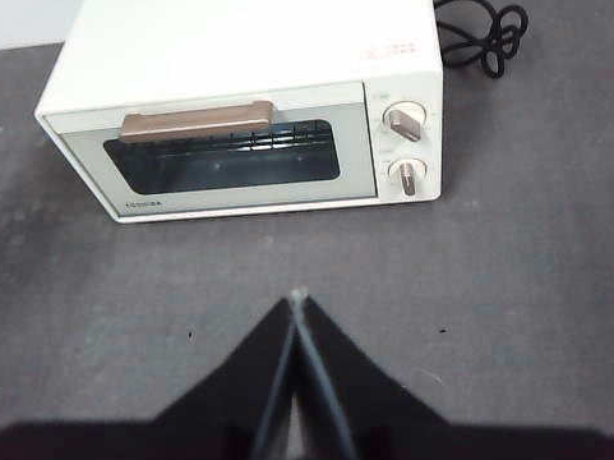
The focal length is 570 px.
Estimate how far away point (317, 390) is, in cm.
9.5
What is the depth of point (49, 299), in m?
0.63
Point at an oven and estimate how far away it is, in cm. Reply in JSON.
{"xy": [250, 37], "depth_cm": 52.0}
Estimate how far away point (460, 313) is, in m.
0.55
